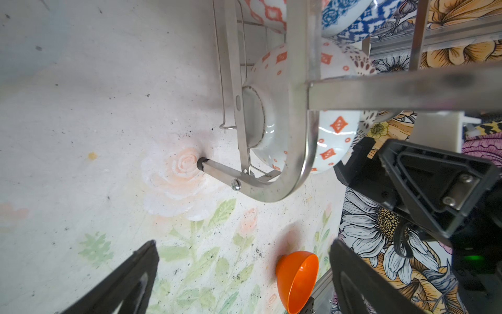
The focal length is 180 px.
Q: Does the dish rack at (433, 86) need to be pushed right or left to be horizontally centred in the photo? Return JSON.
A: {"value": "left"}
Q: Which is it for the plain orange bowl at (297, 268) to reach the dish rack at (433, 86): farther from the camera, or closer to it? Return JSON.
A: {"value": "closer"}
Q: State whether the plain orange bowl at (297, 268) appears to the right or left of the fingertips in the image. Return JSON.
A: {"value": "right"}
